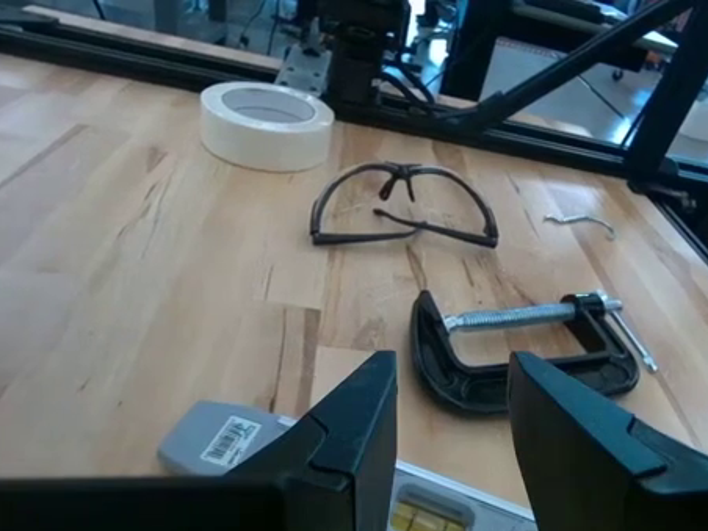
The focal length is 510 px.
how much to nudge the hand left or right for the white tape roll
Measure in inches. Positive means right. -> -5.5
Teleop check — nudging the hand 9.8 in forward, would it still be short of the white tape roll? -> Yes
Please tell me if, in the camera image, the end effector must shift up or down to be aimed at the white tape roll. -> up
